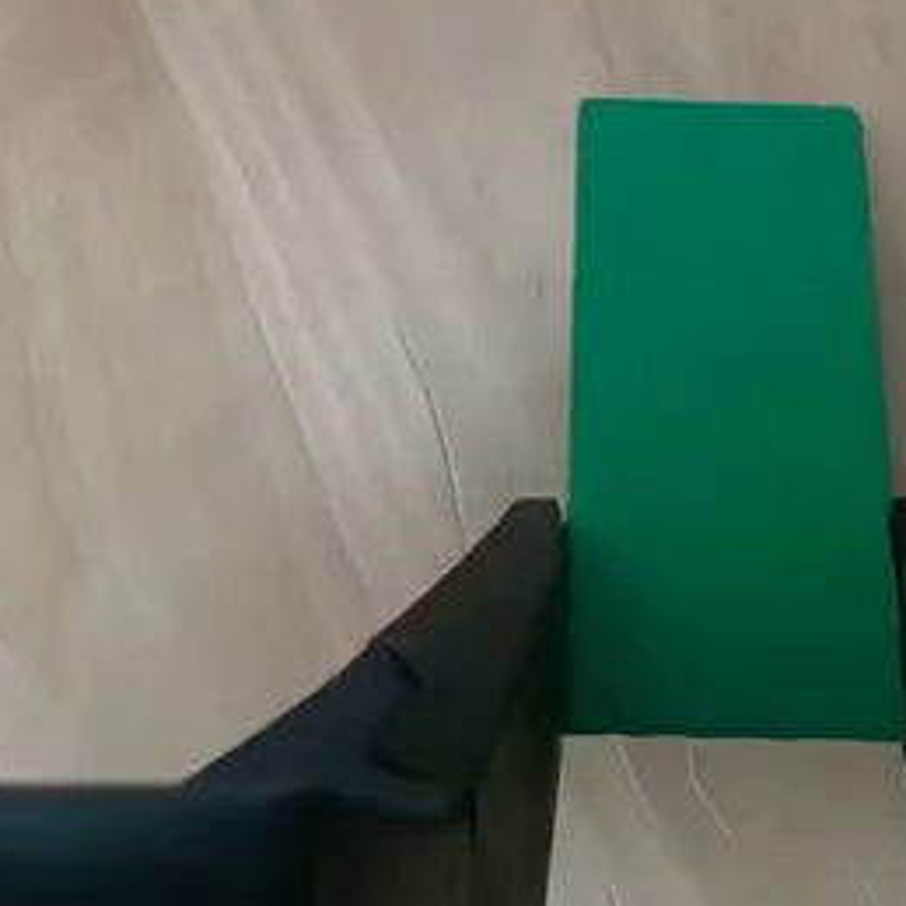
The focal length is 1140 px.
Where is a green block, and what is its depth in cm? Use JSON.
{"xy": [729, 418], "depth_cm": 10.1}
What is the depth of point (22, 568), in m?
0.123
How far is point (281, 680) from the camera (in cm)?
12.1
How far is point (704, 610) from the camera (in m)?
0.095
